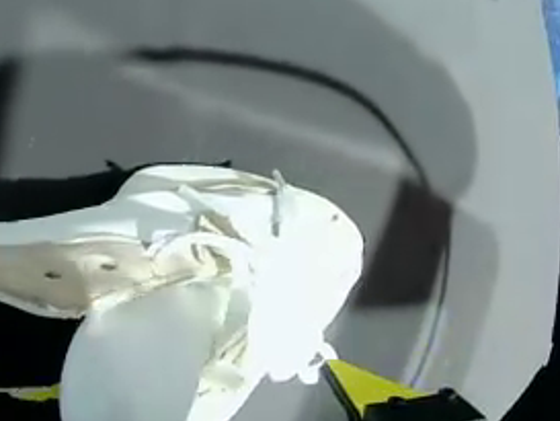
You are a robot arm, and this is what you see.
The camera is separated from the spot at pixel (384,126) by 31.6 cm.
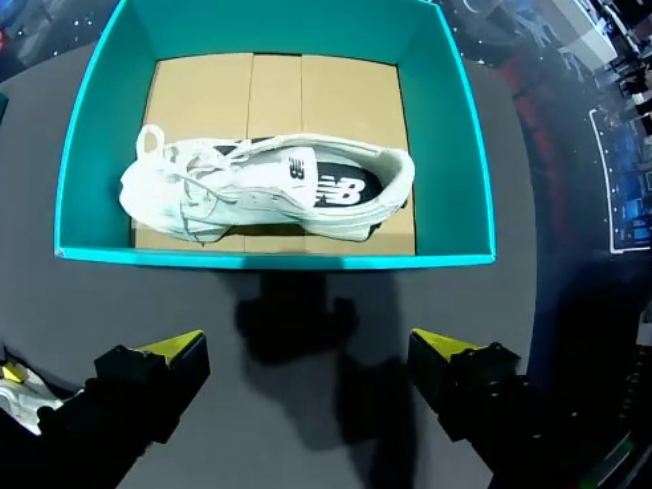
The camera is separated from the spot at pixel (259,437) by 30.0 cm.
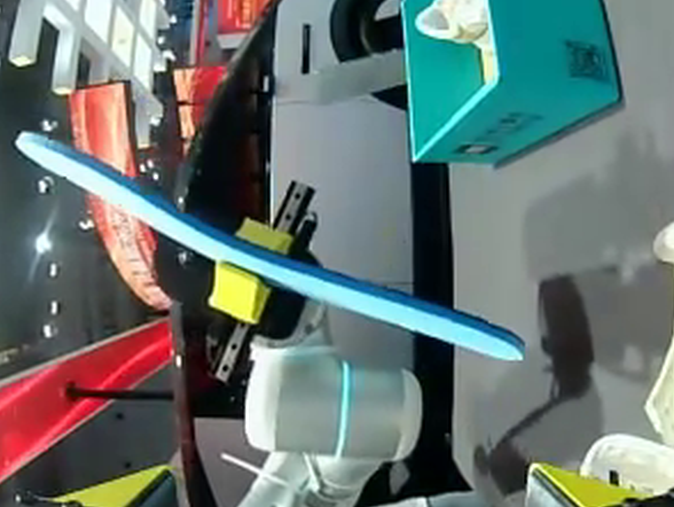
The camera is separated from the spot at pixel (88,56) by 615.4 cm.
